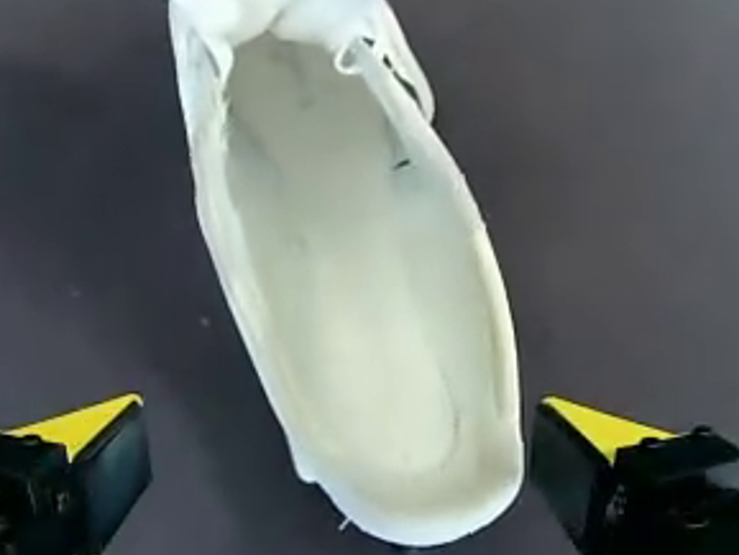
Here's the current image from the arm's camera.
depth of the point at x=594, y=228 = 24.5 cm
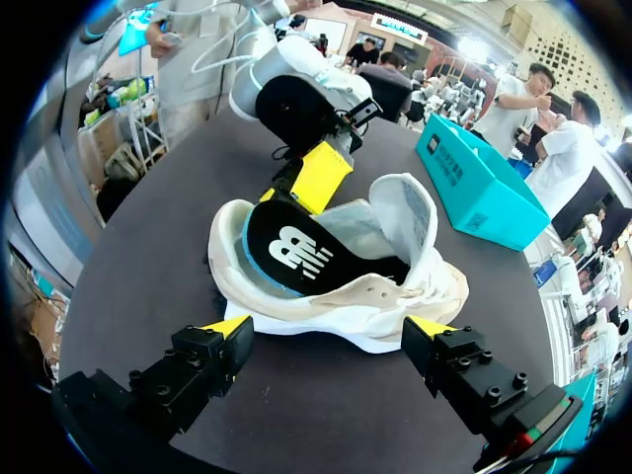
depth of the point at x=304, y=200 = 12.2 cm
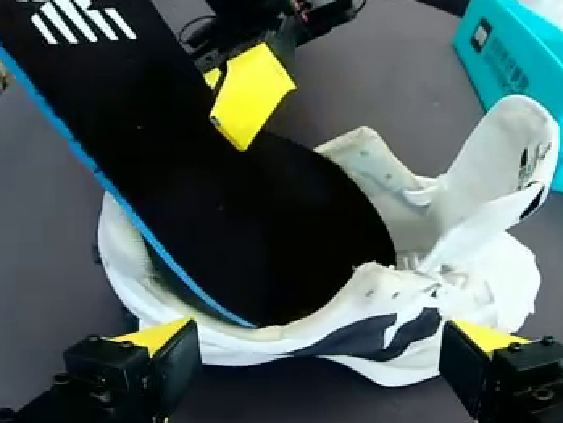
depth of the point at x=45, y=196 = 24.0 cm
